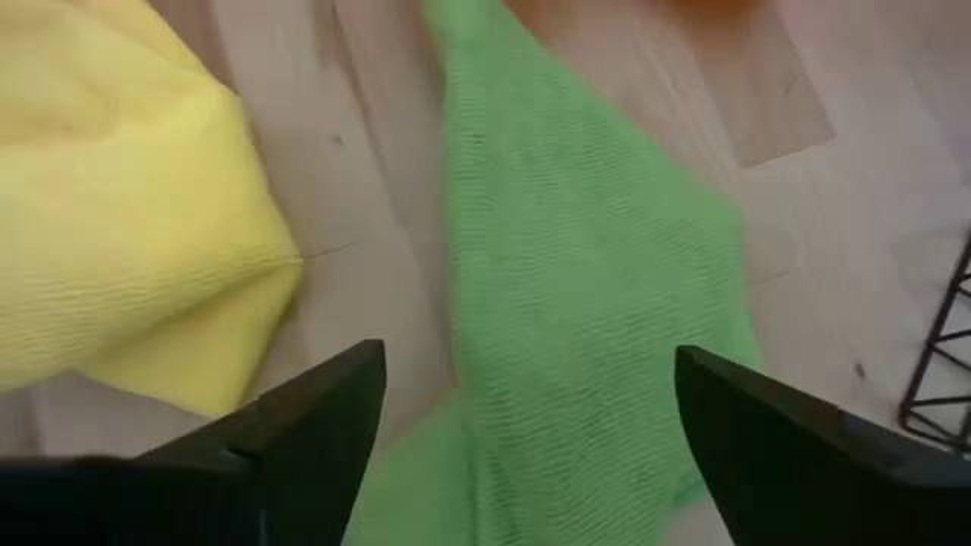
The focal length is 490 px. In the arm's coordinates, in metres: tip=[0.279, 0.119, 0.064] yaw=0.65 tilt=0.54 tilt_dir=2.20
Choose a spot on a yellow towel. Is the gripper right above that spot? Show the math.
Yellow towel: pixel (149, 257)
Going straight down, the gripper lands at: (516, 360)
Offset right in the image: about -0.104 m
Offset up in the image: about 0.028 m
Image right, in the arm's axes = (cos(yaw), sin(yaw)) = (cos(0.65), sin(0.65)) = (0.796, 0.605)
Image up, in the arm's axes = (-sin(yaw), cos(yaw)) = (-0.605, 0.796)
Move = offset right * image right + offset up * image up = -0.104 * (0.796, 0.605) + 0.028 * (-0.605, 0.796) = (-0.100, -0.041) m
New position = tip + move = (0.279, 0.119) + (-0.100, -0.041) = (0.179, 0.078) m
Distance to move = sqrt((-0.100)^2 + (-0.041)^2) = 0.108 m
Lined up (within 0.02 m)? 0.108 >= 0.02, so no
